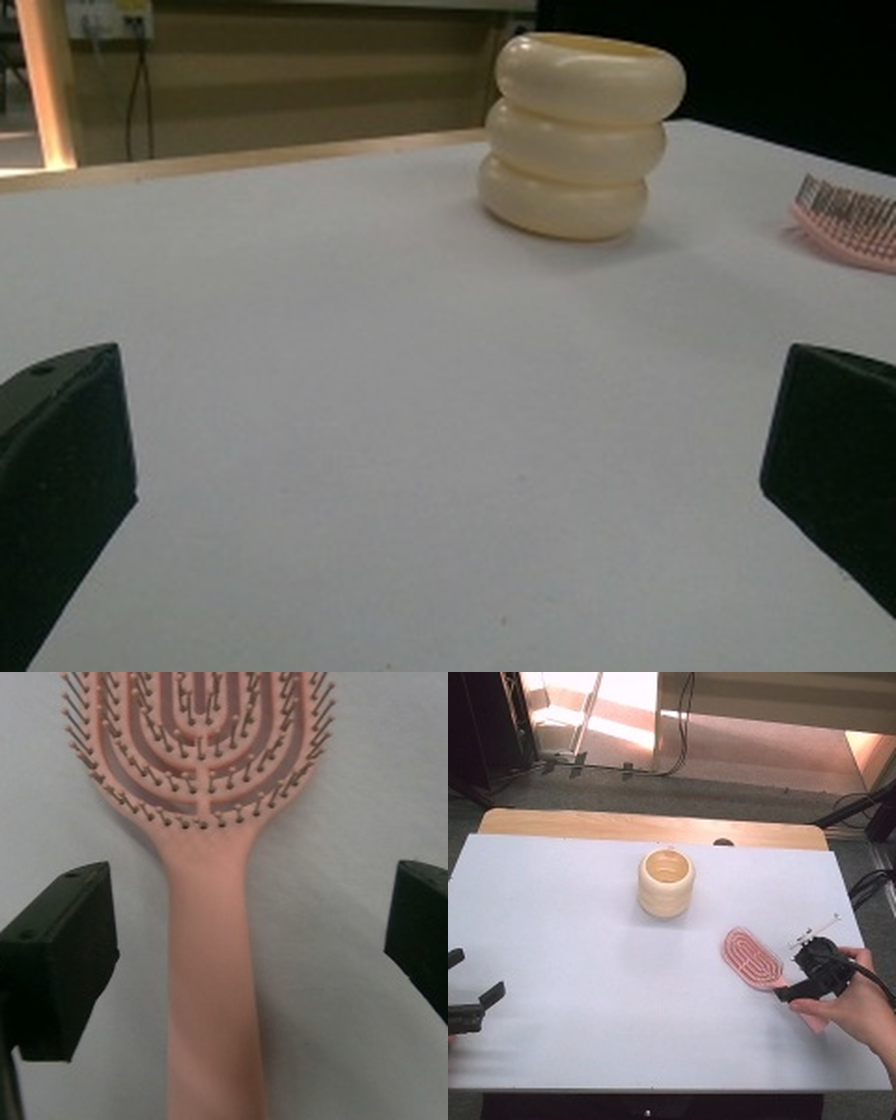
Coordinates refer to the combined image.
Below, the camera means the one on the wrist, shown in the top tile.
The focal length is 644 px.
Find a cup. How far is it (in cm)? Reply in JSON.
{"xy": [589, 137], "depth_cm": 33.9}
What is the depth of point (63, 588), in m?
0.073
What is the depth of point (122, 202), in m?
0.376
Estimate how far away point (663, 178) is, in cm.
50.0
